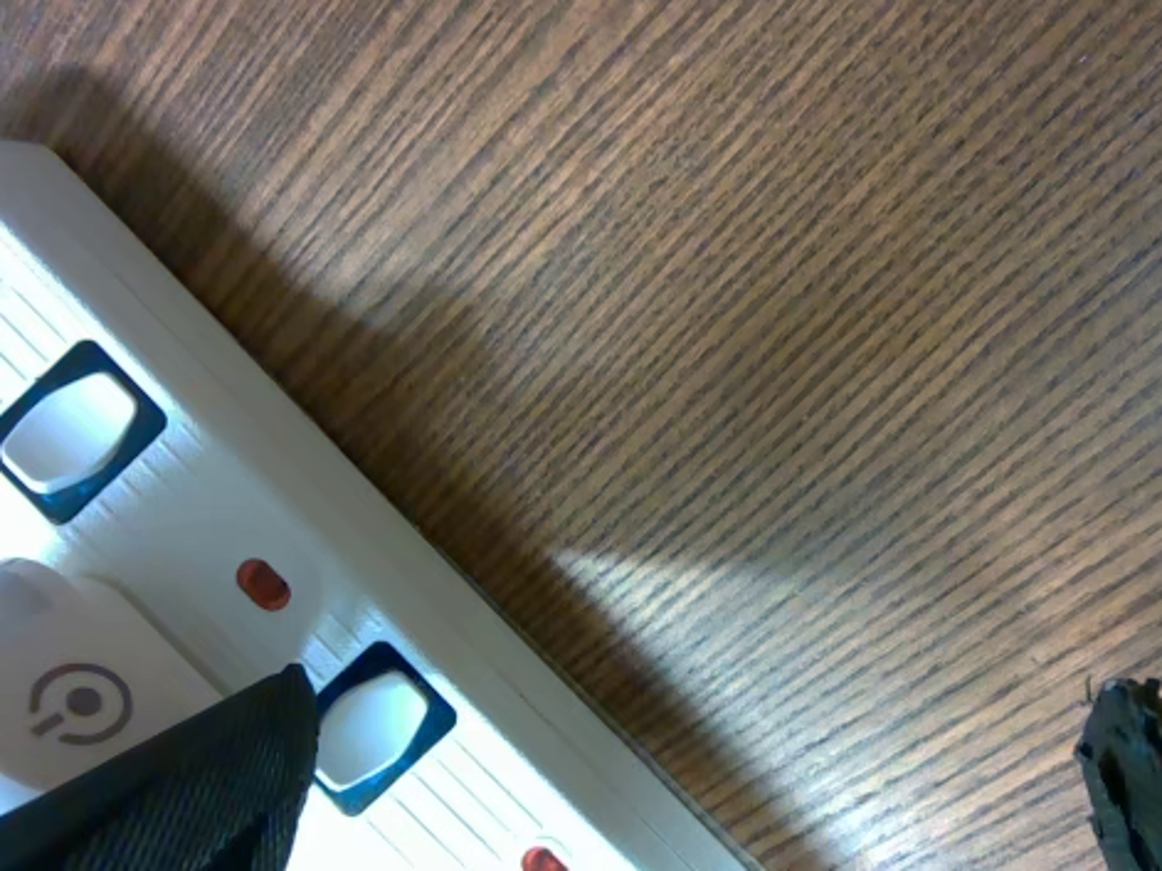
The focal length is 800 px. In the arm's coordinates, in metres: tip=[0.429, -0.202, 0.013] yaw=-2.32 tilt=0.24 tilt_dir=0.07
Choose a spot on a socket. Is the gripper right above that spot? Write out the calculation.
Socket: at (196, 511)
Going straight down, the gripper lands at: (732, 618)
Error right in the picture ≈ -0.068 m
Error up in the picture ≈ 0.020 m
Picture right, in the arm's axes = (cos(yaw), sin(yaw)) = (cos(-2.32), sin(-2.32)) = (-0.681, -0.732)
Picture up, in the arm's axes = (-sin(yaw), cos(yaw)) = (0.732, -0.681)
Move = error right * picture right + error up * picture up = -0.068 * (-0.681, -0.732) + 0.020 * (0.732, -0.681) = (0.061, 0.036) m
Goal = tip + move = (0.429, -0.202) + (0.061, 0.036) = (0.490, -0.166) m
Length of the move = sqrt(0.061^2 + 0.036^2) = 0.071 m
Lined up (within 0.02 m)? 0.071 >= 0.02, so no
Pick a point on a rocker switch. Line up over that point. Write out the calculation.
Rocker switch: at (383, 726)
Going straight down, the gripper lands at: (732, 618)
Error right in the picture ≈ -0.044 m
Error up in the picture ≈ -0.010 m
Picture right, in the arm's axes = (cos(yaw), sin(yaw)) = (cos(-2.32), sin(-2.32)) = (-0.681, -0.732)
Picture up, in the arm's axes = (-sin(yaw), cos(yaw)) = (0.732, -0.681)
Move = error right * picture right + error up * picture up = -0.044 * (-0.681, -0.732) + (-0.010) * (0.732, -0.681) = (0.023, 0.039) m
Goal = tip + move = (0.429, -0.202) + (0.023, 0.039) = (0.452, -0.163) m
Length of the move = sqrt(0.023^2 + 0.039^2) = 0.045 m
Lined up before the move (within 0.02 m)? 0.045 >= 0.02, so no
